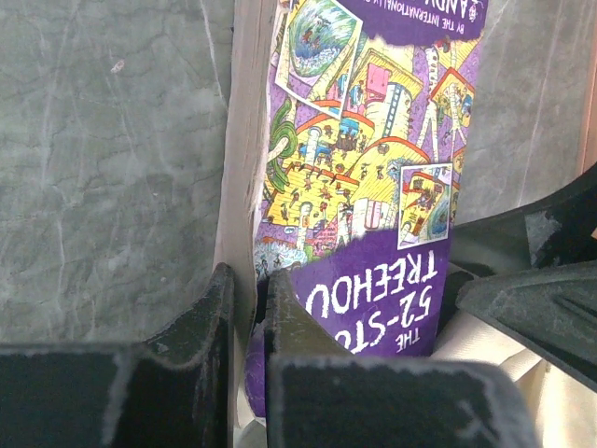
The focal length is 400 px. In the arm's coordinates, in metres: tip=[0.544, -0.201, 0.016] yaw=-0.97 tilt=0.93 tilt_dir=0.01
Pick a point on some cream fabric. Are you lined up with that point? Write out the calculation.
Cream fabric: at (580, 422)
Going straight down, the gripper lands at: (236, 265)
Offset right in the image ≈ 0.236 m
Offset up in the image ≈ -0.133 m
Image right, in the arm's axes = (cos(yaw), sin(yaw)) = (cos(-0.97), sin(-0.97)) = (0.565, -0.825)
Image up, in the arm's axes = (-sin(yaw), cos(yaw)) = (0.825, 0.565)
Move = offset right × image right + offset up × image up = 0.236 × (0.565, -0.825) + (-0.133) × (0.825, 0.565) = (0.024, -0.270) m
Target = tip + move = (0.544, -0.201) + (0.024, -0.270) = (0.568, -0.471) m
Distance to move = √(0.024² + (-0.270)²) = 0.271 m
Lined up (within 0.02 m)? 0.271 ≥ 0.02, so no
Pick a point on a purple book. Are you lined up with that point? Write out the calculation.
Purple book: at (374, 60)
Going straight down, the gripper lands at: (236, 265)
Offset right in the image ≈ 0.045 m
Offset up in the image ≈ 0.080 m
Image right, in the arm's axes = (cos(yaw), sin(yaw)) = (cos(-0.97), sin(-0.97)) = (0.565, -0.825)
Image up, in the arm's axes = (-sin(yaw), cos(yaw)) = (0.825, 0.565)
Move = offset right × image right + offset up × image up = 0.045 × (0.565, -0.825) + 0.080 × (0.825, 0.565) = (0.091, 0.008) m
Target = tip + move = (0.544, -0.201) + (0.091, 0.008) = (0.635, -0.193) m
Distance to move = √(0.091² + 0.008²) = 0.091 m
Lined up (within 0.02 m)? 0.091 ≥ 0.02, so no
